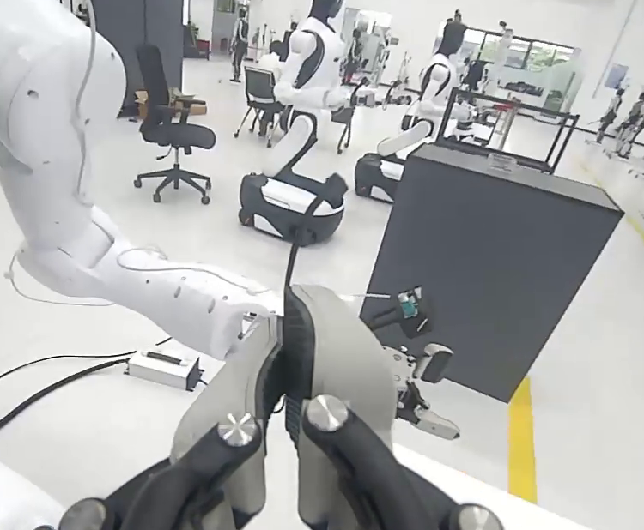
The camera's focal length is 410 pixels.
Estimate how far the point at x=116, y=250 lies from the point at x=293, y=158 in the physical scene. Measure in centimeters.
208.4
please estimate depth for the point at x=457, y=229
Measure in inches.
64.1
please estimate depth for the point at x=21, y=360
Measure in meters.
1.542
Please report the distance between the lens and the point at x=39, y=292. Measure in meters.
1.924
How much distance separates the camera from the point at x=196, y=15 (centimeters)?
587.1
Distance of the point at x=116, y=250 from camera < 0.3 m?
no
